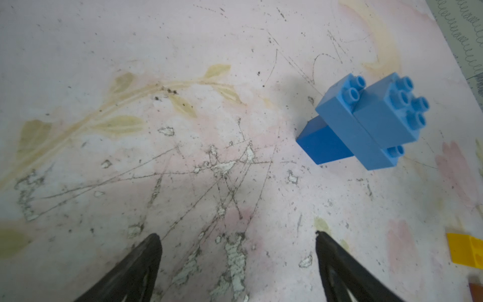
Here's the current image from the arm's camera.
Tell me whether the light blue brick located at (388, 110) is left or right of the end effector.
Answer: right
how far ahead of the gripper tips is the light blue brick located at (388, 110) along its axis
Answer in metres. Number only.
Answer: 0.035
